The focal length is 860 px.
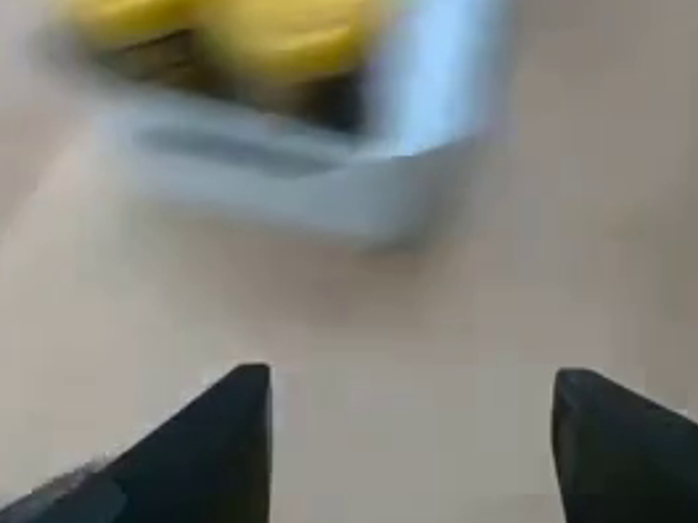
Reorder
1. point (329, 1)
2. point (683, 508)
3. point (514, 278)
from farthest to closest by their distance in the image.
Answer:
1. point (514, 278)
2. point (329, 1)
3. point (683, 508)

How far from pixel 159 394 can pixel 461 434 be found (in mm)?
105

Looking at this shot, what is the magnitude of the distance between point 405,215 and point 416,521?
106 millimetres

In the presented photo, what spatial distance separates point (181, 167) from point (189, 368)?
0.242 feet

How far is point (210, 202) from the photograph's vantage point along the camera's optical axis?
0.327 meters

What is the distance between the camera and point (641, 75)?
35.0cm

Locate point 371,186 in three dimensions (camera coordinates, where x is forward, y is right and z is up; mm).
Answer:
(287, 7, 25)

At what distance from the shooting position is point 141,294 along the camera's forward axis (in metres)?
0.313

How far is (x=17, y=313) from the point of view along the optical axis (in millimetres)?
310

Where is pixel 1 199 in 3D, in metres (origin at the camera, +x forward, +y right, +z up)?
(0.328, -0.136, 0.024)

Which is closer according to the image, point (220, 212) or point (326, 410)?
point (326, 410)

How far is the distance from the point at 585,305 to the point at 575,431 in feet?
0.726

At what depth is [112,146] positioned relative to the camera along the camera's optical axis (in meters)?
0.337

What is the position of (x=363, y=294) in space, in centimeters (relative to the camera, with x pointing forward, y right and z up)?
(31.3, 0.5, -1.2)

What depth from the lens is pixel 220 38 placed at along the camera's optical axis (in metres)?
0.240

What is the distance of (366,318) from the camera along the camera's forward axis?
31.0cm

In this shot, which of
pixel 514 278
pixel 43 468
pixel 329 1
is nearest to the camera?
pixel 329 1

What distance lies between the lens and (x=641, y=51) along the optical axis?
1.164ft

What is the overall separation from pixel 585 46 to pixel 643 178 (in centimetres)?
6.4

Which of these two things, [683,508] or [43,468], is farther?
[43,468]

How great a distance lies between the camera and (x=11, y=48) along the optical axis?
35.7 centimetres

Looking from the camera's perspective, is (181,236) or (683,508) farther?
(181,236)

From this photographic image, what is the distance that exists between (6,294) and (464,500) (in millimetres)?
180
